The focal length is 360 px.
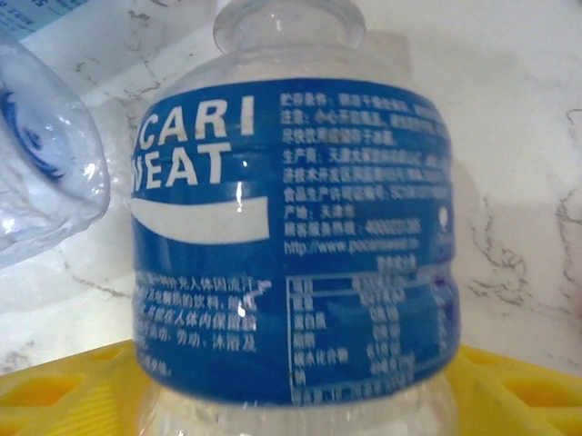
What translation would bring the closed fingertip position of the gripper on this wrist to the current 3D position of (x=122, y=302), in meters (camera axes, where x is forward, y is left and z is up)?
(0.017, 0.053, 0.011)

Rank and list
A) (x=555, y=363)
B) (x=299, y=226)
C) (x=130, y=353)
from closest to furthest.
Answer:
(x=299, y=226), (x=130, y=353), (x=555, y=363)

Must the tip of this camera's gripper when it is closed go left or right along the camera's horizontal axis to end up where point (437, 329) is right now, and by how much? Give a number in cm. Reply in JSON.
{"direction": "right", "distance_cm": 2.8}

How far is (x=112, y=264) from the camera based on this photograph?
0.362 ft

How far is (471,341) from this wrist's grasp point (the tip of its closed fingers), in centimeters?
5.7

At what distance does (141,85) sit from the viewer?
0.11 metres

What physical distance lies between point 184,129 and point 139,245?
0.03 metres

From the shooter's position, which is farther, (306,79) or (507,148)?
(507,148)

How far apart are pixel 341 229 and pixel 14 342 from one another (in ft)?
0.37

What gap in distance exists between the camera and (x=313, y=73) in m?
0.06

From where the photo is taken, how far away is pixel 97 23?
111 mm

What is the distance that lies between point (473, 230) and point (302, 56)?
0.08m

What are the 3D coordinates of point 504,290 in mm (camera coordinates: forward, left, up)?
(109, -65, -21)

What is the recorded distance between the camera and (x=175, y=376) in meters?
0.06

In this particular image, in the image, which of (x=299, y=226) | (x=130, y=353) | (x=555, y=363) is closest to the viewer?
(x=299, y=226)

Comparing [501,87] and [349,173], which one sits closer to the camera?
[349,173]

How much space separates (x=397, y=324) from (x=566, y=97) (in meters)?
0.10

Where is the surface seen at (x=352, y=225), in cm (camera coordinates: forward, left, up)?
(6.1, -1.1, -0.1)

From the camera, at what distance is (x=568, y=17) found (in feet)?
0.36

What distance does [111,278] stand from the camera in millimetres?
110

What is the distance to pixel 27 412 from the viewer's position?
59 millimetres

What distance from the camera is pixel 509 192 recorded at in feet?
0.36

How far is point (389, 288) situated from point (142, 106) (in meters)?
0.09

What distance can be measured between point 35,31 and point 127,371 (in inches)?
4.23

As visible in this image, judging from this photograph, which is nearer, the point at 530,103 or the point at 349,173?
the point at 349,173

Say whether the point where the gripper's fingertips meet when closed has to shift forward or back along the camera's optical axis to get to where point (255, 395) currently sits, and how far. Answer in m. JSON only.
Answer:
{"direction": "back", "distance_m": 0.035}

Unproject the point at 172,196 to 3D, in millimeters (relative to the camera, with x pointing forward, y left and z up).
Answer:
(65, 22, 4)
